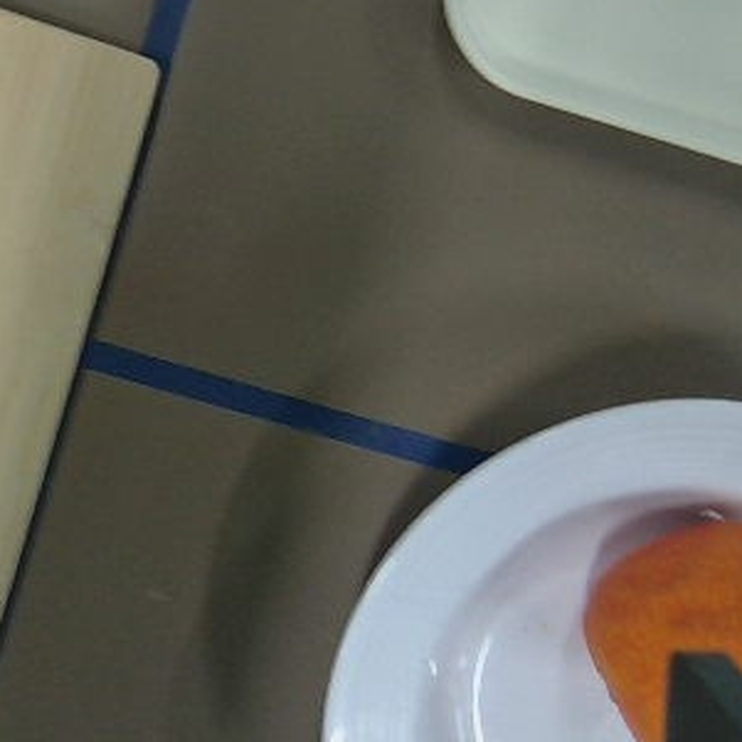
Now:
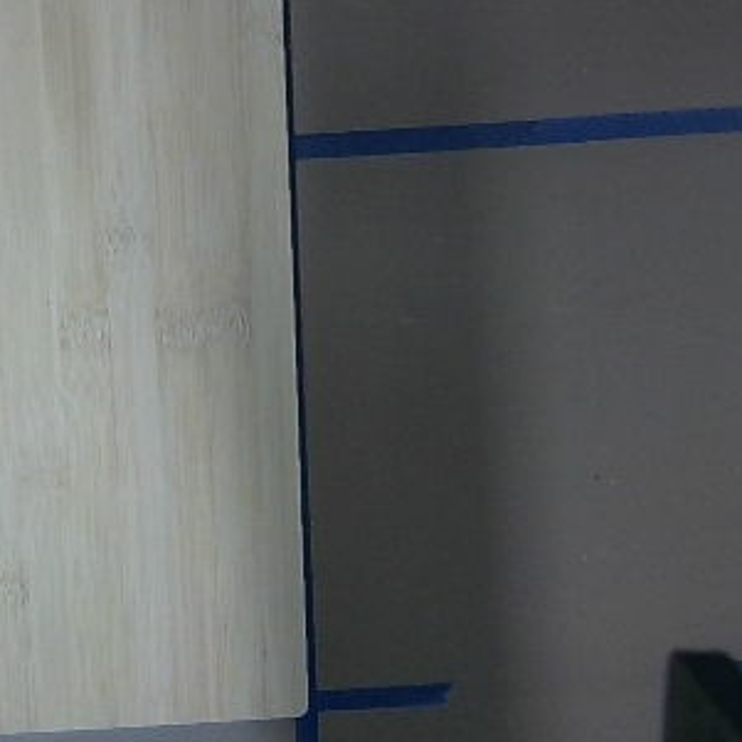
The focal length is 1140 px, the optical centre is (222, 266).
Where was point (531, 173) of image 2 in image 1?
[349, 479]
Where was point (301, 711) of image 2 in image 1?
out of view
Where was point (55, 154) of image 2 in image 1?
out of view
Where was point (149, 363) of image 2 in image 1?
out of view
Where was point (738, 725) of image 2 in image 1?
on the gripper
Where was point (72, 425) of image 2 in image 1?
out of view
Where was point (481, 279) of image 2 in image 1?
[251, 576]
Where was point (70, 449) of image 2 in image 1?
out of view
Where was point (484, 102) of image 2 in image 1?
[325, 382]
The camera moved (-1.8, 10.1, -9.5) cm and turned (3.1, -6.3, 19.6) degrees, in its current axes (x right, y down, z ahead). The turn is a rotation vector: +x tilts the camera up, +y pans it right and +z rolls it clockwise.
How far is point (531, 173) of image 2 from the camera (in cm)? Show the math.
Match in image 1: (349, 479)
Lens distortion: small
Without the rotation = (349, 479) rotated by (-3.1, 6.3, -19.6) degrees = (555, 469)
Shift in y = 469 − 173 = 296 px
Pixels from centre = 469 − 266 = 203 px
Depth = (focal length × move down − pixels from centre × move ahead) / shift = (1140 × 10.1 − 203 × (-9.5)) / 296 = (11514 − (-1928.5)) / 296 = 13442.5 / 296 = 45.4 cm
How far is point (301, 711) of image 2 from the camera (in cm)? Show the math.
Match in image 1: out of view, so can't triangulate
Depth ≈ 48.2 cm
